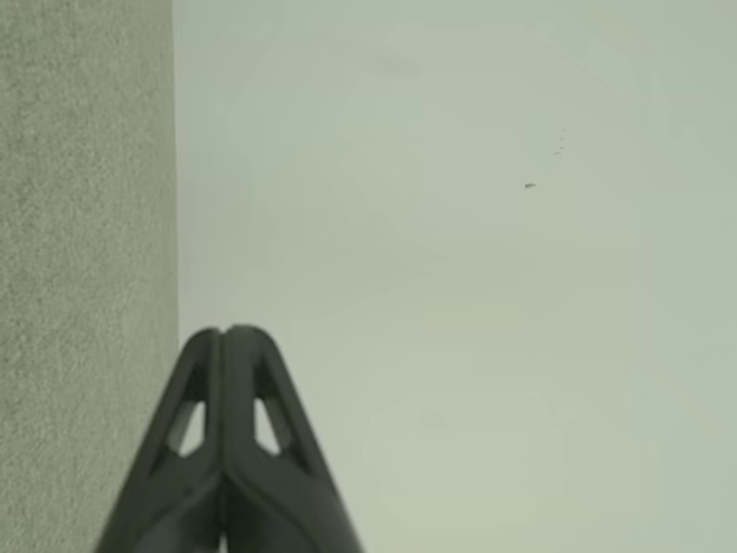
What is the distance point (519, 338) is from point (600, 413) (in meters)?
0.056

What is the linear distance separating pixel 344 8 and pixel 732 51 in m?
0.169

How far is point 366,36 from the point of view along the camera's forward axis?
38.0 centimetres

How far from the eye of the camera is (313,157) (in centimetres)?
40.5

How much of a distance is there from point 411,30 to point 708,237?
0.545 ft

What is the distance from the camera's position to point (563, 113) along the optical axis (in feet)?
1.265

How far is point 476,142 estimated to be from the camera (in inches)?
15.41

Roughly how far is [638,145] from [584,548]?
21.8 cm

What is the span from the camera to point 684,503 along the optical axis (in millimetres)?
443

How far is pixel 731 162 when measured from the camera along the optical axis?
387mm

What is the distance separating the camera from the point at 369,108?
0.391m

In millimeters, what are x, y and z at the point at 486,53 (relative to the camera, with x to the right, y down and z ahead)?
(52, -101, 378)

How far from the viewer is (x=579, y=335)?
1.361 feet

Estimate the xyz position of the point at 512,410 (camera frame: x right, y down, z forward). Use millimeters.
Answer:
(73, 70, 438)

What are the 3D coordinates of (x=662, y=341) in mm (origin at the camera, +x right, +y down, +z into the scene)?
(138, 32, 414)

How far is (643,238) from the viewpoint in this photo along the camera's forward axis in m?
0.401
